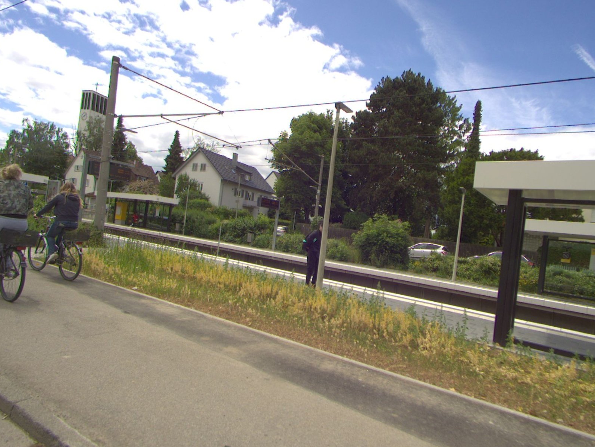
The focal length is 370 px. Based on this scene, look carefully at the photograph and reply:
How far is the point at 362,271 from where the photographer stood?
1698 cm

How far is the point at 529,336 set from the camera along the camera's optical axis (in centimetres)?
635

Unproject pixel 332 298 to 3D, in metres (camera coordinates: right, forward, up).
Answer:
(0.60, 6.23, -1.24)

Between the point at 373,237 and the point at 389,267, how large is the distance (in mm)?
1820

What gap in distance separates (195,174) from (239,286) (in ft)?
163

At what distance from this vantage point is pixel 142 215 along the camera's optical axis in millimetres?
32979

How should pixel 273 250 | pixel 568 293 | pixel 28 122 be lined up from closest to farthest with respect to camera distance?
pixel 568 293
pixel 273 250
pixel 28 122

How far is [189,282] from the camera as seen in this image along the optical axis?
25.8 ft

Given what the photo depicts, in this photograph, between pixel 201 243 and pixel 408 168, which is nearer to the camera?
pixel 201 243

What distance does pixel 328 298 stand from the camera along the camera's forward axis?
20.4 feet

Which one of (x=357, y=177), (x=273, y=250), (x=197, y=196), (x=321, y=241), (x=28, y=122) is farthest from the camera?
(x=28, y=122)

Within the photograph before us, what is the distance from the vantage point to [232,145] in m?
17.2

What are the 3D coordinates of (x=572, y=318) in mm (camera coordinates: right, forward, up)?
(9678, 12622, -3209)

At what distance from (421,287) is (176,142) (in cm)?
6727

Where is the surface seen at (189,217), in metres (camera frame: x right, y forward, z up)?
(-8.75, 30.05, 0.43)

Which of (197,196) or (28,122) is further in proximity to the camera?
(28,122)

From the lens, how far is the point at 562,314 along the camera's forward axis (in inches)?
504

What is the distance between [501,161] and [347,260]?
52.3ft

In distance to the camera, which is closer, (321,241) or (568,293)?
(321,241)

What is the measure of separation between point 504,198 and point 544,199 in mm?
638

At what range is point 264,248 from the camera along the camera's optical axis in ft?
81.6

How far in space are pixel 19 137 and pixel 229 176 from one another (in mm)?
59073

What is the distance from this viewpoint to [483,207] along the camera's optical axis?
24.9 m
